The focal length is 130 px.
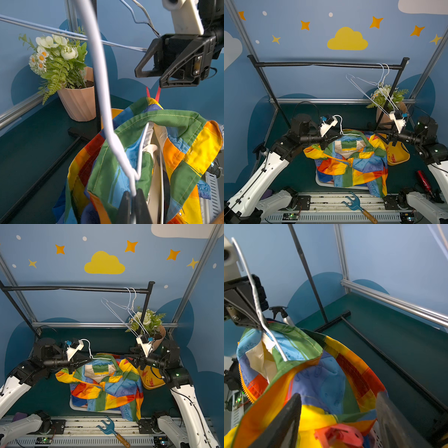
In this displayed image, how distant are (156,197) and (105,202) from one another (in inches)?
2.66

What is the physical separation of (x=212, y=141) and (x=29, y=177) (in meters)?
0.505

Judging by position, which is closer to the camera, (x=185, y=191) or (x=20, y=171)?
(x=185, y=191)

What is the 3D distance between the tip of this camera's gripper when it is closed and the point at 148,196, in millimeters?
60

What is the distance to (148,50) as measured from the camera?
0.220 m

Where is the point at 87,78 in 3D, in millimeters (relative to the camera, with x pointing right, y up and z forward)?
(-103, 139, 606)

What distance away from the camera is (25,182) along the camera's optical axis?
1.368 ft

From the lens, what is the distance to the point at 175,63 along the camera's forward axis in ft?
0.572

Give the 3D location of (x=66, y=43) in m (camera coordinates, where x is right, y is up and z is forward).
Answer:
(-0.127, 0.184, 0.405)

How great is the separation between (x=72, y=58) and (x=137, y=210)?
41.9 centimetres

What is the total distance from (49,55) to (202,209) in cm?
64.1

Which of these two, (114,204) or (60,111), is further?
(60,111)

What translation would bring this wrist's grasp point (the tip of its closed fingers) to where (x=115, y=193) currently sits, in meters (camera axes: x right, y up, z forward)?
(-0.011, -0.018, 0.030)

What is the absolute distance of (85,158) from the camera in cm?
28.2

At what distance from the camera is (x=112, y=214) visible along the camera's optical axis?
0.113m

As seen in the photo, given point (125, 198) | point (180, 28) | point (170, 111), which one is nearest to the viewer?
point (125, 198)

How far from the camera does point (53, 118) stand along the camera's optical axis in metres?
0.612

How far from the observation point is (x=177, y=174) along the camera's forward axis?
0.141m

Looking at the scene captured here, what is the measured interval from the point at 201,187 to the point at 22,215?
556 millimetres

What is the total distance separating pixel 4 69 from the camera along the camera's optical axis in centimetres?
51.9

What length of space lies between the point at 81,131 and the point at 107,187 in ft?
1.401

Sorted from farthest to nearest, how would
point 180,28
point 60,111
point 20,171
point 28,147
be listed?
point 60,111 → point 28,147 → point 20,171 → point 180,28

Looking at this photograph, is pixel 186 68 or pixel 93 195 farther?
pixel 186 68

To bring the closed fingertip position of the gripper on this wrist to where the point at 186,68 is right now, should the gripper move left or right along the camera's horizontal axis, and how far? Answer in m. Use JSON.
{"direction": "right", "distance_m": 0.104}

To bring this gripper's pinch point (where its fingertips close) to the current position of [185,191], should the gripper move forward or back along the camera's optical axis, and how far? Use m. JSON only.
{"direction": "forward", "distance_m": 0.043}

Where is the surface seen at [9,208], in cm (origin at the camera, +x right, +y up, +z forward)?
(-27.2, -24.5, 36.9)

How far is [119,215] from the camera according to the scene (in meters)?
0.066
